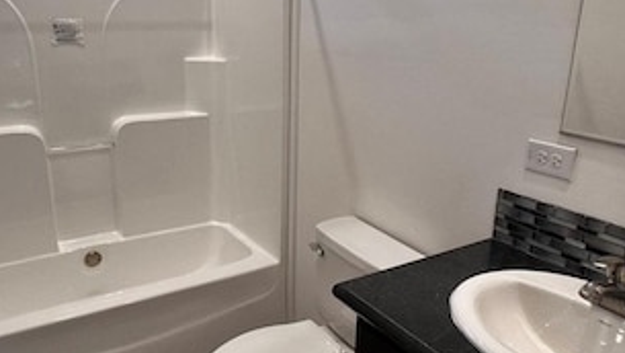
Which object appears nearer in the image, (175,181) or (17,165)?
(17,165)

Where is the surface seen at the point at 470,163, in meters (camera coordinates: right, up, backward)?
(0.45, 0.04, -1.55)

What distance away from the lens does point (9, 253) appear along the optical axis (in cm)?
247

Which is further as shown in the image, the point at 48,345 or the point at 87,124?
the point at 87,124

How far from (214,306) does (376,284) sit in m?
1.29

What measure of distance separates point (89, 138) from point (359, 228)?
5.05ft

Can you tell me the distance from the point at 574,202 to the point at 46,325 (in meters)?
1.79

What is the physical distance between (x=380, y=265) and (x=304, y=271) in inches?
32.2

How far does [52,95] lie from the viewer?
2486 millimetres

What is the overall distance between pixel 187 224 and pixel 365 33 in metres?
1.62

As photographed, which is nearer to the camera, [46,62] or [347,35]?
[347,35]

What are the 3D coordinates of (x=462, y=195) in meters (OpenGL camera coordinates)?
(0.44, -0.06, -1.59)

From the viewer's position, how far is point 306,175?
2.29 meters

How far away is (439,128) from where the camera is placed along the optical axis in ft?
5.34

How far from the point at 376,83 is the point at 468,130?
0.41 meters

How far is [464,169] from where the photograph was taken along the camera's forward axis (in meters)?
1.57

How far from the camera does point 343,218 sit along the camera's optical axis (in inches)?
79.0

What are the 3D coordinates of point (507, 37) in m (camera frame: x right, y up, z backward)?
(0.51, 0.36, -1.40)

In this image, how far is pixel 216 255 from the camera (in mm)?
2917

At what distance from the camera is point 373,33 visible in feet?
5.91

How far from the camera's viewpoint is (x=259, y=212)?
2.58m

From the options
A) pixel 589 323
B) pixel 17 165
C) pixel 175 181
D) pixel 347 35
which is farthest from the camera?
pixel 175 181

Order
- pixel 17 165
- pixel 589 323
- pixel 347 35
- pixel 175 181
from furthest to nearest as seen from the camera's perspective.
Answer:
1. pixel 175 181
2. pixel 17 165
3. pixel 347 35
4. pixel 589 323
